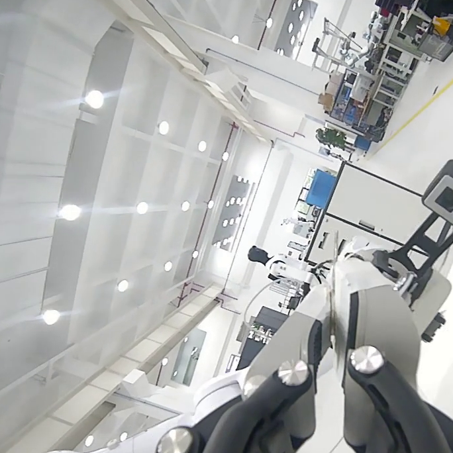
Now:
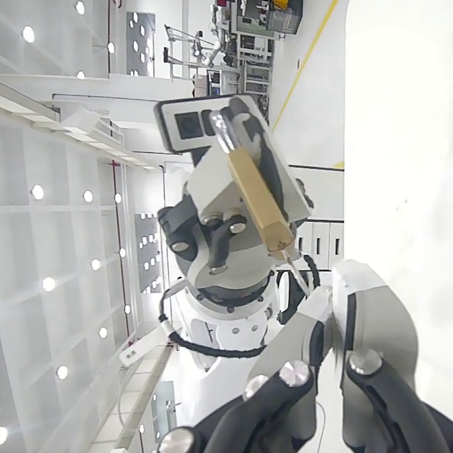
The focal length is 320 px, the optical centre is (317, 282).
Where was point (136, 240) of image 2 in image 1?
[225, 197]
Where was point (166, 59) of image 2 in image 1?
[314, 49]
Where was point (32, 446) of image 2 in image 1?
[73, 336]
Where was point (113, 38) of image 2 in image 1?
[274, 14]
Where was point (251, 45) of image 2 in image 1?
[395, 58]
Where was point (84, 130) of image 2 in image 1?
[221, 88]
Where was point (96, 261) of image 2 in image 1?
[187, 203]
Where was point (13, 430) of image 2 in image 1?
[64, 316]
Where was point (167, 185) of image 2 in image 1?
[271, 159]
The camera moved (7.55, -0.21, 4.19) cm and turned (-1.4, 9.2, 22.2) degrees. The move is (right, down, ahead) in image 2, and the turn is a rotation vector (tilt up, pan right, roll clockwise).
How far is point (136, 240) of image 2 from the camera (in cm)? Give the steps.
Match in image 1: (225, 197)
Lens distortion: too large to triangulate
Depth ≈ 598.8 cm
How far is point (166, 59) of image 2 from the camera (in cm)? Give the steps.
Match in image 1: (314, 49)
Lens distortion: too large to triangulate
Depth ≈ 533.2 cm
